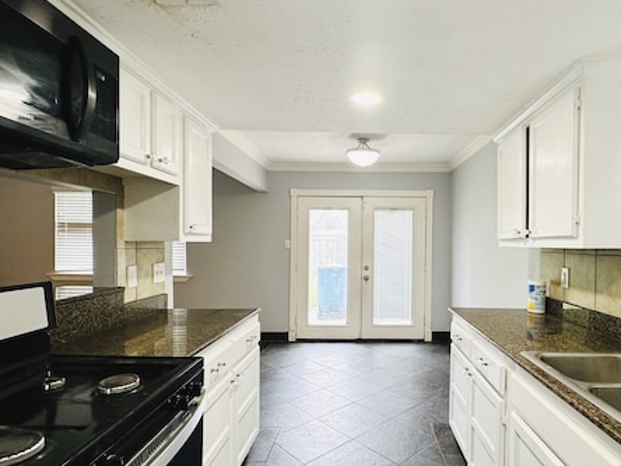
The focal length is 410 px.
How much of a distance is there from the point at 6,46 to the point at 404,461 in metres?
2.66

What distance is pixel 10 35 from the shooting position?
3.95 feet

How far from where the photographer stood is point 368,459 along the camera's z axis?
2.50 metres

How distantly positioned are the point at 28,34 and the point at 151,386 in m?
1.10

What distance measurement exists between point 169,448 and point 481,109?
90.2 inches

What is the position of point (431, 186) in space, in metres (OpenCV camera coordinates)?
(1.68, -0.63, 5.44)

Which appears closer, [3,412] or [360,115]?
[3,412]

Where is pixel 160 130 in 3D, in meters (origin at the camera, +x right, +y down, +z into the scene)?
(-0.75, -0.52, 2.22)

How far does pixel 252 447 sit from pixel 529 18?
2811 mm

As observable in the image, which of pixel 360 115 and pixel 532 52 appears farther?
pixel 360 115

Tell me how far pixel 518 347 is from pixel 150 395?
4.82 ft

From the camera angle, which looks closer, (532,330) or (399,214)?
(532,330)

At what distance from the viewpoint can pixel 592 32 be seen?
1445 mm

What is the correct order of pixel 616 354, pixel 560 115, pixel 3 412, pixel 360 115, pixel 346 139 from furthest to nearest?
1. pixel 346 139
2. pixel 360 115
3. pixel 560 115
4. pixel 616 354
5. pixel 3 412

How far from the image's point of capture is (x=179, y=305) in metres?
5.85

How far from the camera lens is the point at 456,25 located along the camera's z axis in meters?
1.48

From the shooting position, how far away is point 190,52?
1866 mm

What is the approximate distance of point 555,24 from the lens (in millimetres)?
1417

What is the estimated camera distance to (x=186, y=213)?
8.35ft

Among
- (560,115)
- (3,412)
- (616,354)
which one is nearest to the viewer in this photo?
(3,412)

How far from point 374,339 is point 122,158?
4383mm

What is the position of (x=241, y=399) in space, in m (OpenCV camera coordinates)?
(-0.38, 0.95, 2.35)

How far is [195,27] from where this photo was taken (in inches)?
64.9
